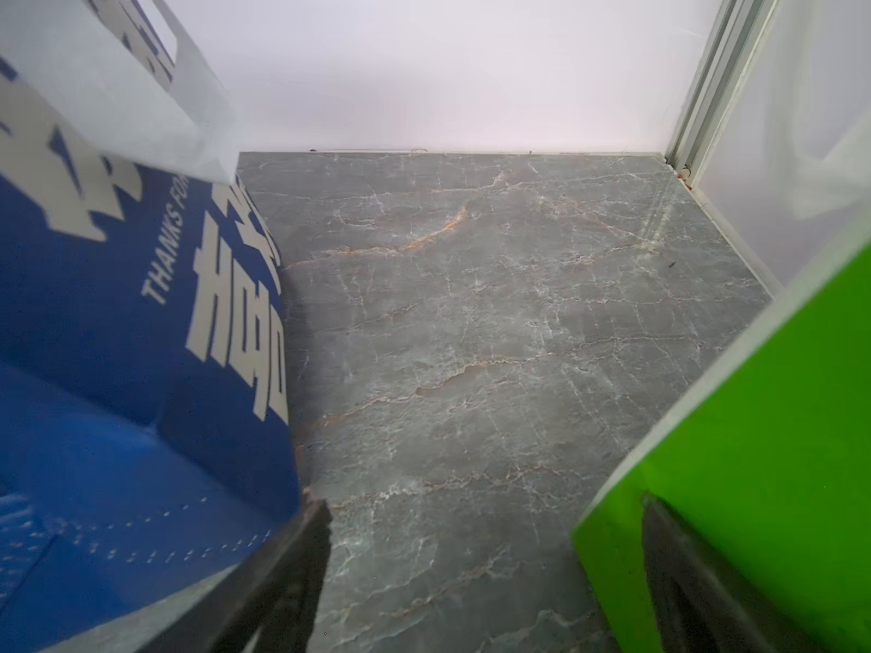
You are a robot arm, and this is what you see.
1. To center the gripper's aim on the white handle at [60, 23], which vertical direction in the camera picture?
up
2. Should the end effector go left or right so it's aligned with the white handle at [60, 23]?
left
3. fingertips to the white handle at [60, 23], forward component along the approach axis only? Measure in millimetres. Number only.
48
